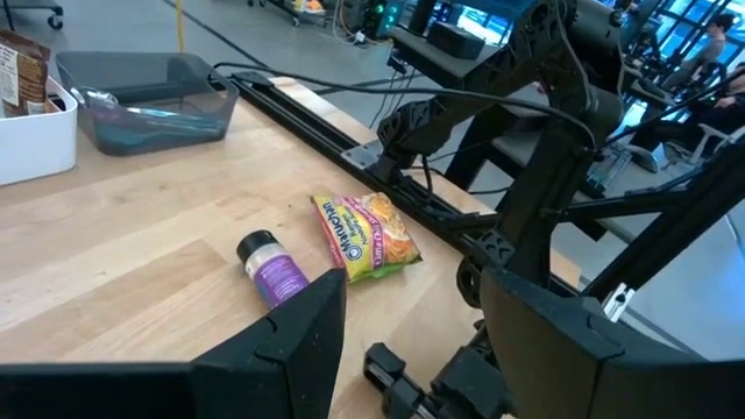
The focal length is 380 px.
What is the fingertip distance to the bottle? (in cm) 29.8 centimeters
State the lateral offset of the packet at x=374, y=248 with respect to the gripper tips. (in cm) 1.3 centimeters left
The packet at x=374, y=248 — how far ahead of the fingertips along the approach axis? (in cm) 33.5 centimeters
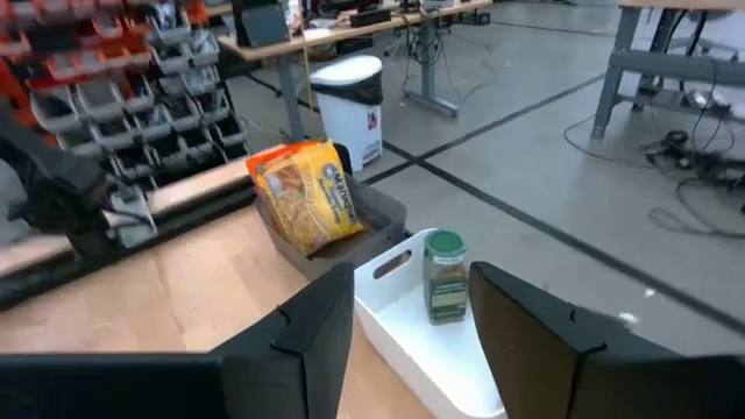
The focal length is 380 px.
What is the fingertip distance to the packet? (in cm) 43.1 centimeters
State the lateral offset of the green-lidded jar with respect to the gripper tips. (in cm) 6.1 centimeters right
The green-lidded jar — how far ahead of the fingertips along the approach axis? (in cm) 23.7 centimeters
